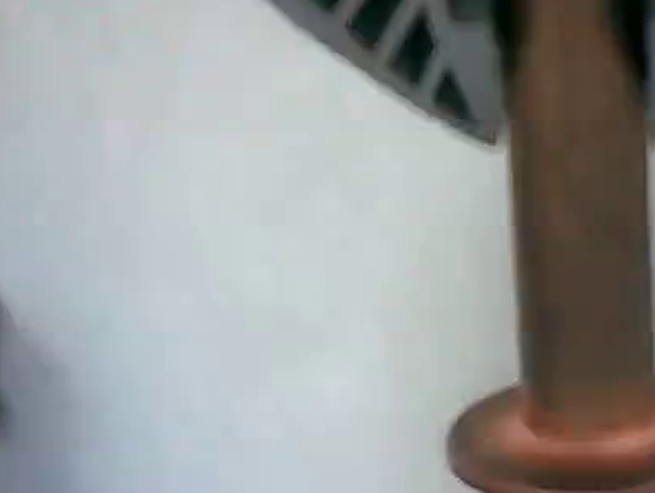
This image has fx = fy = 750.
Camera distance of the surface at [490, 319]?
0.146 m
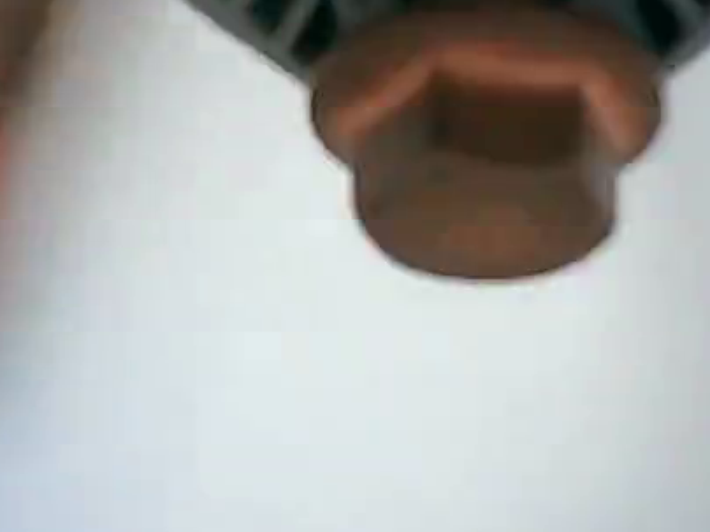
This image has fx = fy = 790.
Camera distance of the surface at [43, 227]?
0.175 m
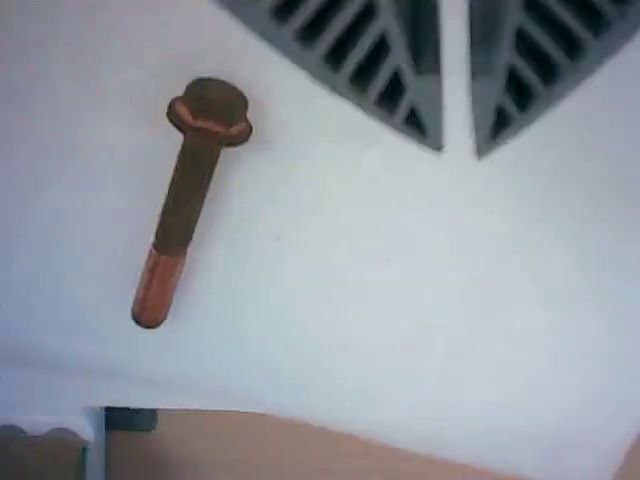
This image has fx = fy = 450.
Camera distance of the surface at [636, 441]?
0.178 m
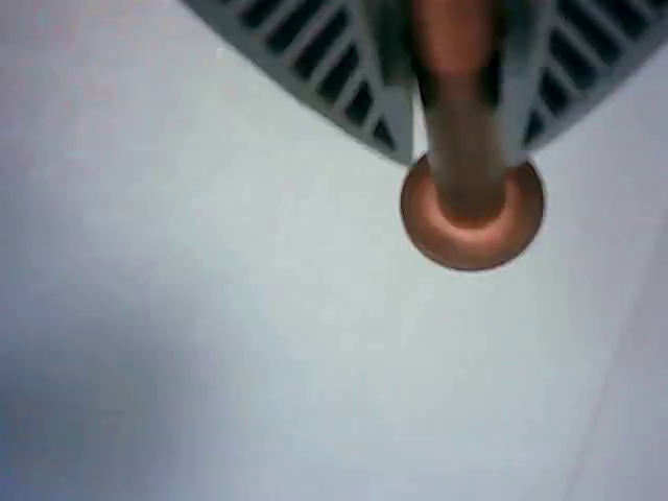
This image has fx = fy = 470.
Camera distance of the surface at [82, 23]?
0.350 m
